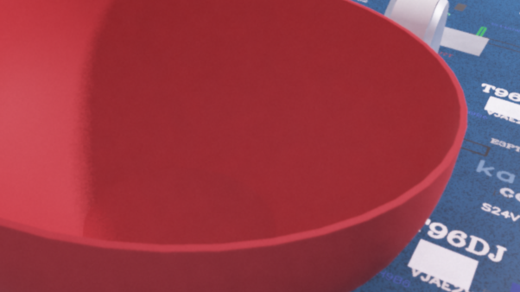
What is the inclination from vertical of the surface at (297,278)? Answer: 7 deg
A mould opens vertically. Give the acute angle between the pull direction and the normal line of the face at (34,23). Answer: 83 deg
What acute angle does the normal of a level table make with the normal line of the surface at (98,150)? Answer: 28 deg
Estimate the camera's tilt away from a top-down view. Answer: 56 deg
